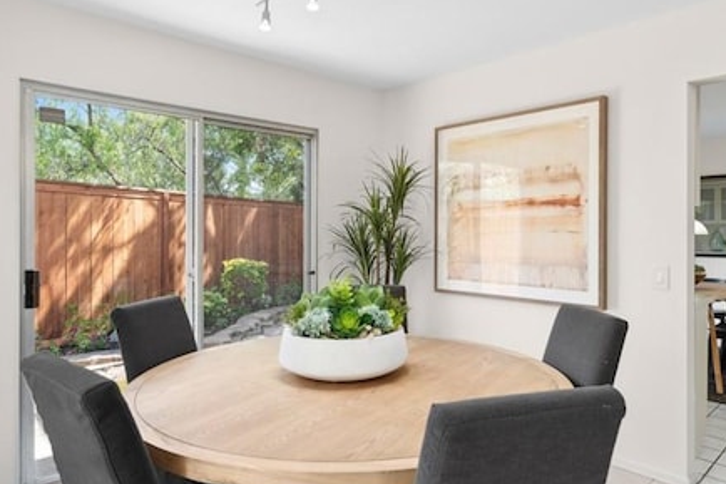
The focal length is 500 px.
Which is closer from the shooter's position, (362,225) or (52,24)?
(52,24)

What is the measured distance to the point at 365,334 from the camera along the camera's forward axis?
5.44 feet

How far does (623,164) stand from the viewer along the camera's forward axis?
9.14ft

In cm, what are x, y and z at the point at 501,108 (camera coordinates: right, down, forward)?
(94, -91, 338)

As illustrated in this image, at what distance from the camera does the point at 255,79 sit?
341 cm

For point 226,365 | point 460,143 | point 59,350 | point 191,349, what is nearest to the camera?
point 226,365

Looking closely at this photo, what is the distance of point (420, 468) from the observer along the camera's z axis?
2.94ft

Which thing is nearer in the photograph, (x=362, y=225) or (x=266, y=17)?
(x=266, y=17)

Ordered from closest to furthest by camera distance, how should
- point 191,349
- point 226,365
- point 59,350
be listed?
point 226,365 → point 191,349 → point 59,350

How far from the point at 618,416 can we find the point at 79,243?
8.97 feet

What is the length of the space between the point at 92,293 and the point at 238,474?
84.1 inches

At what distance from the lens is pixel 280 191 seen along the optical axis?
3667 mm

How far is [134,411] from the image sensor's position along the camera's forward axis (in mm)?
1437

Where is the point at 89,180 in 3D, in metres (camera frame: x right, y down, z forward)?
(-1.51, -0.34, 2.80)

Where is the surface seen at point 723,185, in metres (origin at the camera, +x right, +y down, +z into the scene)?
(4.51, -0.71, 6.19)

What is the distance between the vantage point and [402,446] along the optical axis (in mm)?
1176

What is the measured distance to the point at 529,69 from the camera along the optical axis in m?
3.21

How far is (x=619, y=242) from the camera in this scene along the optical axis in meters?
2.81

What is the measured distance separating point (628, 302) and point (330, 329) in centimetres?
194

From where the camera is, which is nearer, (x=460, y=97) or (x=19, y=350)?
(x=19, y=350)

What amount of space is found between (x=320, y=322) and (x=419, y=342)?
81 cm

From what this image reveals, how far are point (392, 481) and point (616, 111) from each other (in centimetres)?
255

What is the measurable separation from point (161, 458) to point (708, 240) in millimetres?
7153
